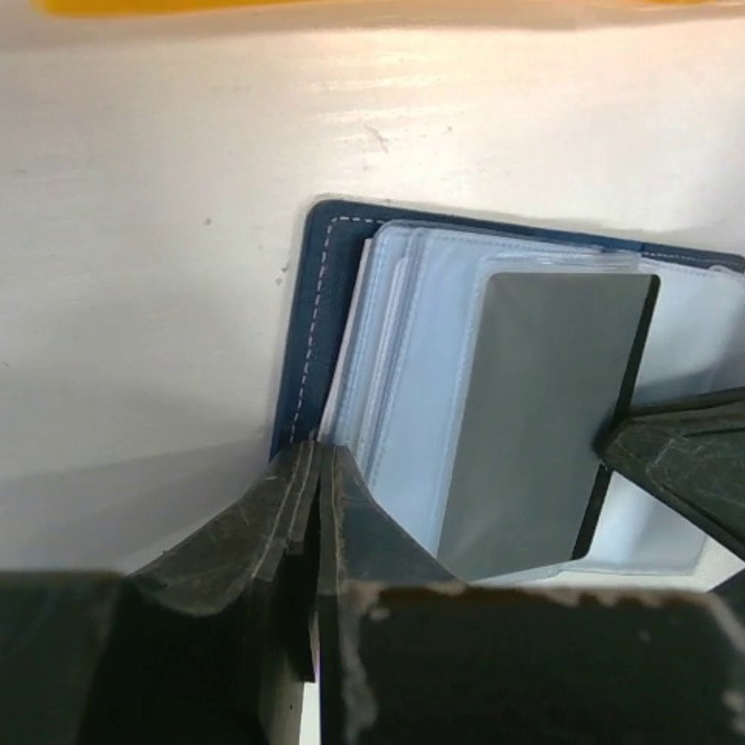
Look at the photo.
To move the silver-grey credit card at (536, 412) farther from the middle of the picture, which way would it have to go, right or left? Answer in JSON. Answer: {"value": "right"}
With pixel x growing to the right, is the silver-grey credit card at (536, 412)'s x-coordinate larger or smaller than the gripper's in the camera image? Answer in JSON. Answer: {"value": "larger"}
